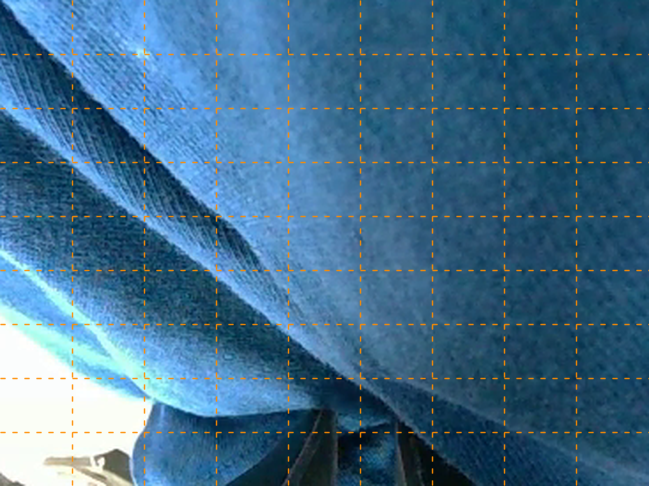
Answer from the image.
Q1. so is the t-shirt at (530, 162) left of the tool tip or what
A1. no

